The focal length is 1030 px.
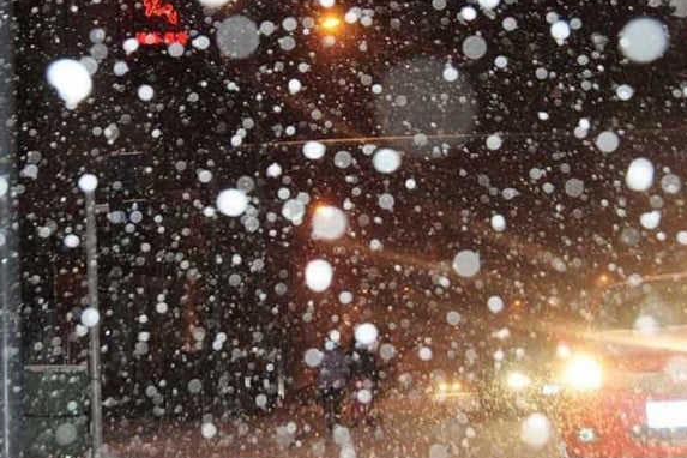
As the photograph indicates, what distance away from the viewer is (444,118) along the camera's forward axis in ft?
106

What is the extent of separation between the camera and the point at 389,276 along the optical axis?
1630 inches

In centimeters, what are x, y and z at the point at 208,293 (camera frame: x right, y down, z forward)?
(-341, 161, 2574)

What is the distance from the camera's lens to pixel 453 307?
45.3 m

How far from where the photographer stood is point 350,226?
124 ft

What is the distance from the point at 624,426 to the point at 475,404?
12.6m

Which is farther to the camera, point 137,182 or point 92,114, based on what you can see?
point 92,114

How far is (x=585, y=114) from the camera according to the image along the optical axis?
21.7m

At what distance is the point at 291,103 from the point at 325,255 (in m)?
9.56

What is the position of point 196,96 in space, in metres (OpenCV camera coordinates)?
(-3.68, -3.30, 25.52)

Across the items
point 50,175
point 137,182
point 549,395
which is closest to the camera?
point 549,395

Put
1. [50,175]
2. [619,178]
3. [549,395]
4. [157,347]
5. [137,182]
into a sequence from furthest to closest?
[619,178]
[157,347]
[50,175]
[137,182]
[549,395]

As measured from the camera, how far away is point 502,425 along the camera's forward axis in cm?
1520

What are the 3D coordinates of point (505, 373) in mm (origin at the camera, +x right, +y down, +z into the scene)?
(2567, 2293, 16287)

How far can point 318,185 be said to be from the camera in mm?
34028

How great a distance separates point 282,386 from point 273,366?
0.74 m

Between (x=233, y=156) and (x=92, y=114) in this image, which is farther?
(x=233, y=156)

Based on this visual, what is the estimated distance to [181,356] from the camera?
70.8ft

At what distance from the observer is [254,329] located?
25708 mm

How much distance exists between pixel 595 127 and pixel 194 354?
957 centimetres

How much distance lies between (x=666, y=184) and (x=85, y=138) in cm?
2751

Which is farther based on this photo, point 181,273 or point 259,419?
point 181,273

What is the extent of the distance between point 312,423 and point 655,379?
1173 cm
